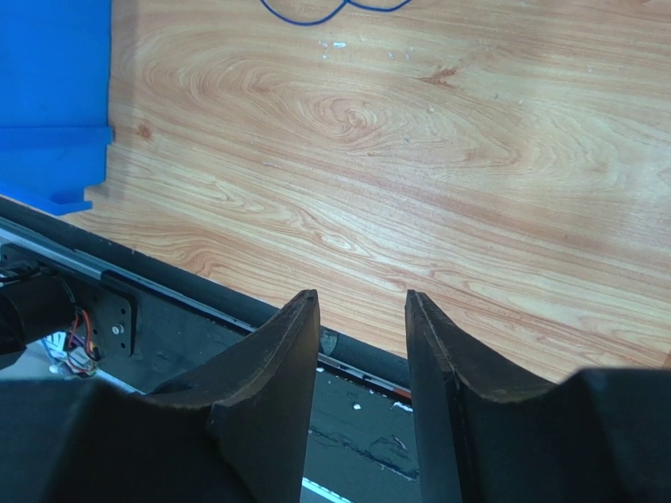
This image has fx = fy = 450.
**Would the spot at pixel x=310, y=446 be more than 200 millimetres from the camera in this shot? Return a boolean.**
True

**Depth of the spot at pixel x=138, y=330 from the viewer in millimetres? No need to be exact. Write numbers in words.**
Four hundred seventy-one millimetres.

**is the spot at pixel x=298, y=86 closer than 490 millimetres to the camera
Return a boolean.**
True

